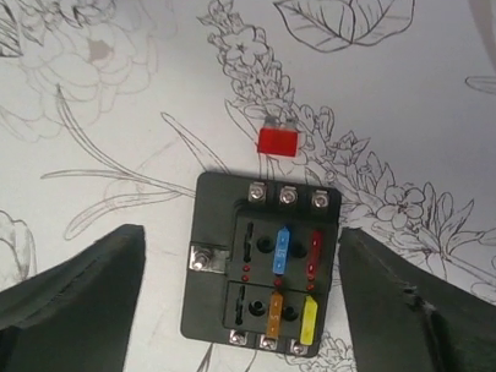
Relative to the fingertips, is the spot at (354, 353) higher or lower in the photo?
In the photo, the spot at (354, 353) appears lower than the fingertips.

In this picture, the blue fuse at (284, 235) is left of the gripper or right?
Right!

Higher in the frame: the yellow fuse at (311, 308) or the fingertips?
In the frame, the fingertips appear higher than the yellow fuse at (311, 308).

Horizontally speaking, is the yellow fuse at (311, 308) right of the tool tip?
Yes.

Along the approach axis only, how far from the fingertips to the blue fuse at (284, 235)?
It's 3.3 centimetres.

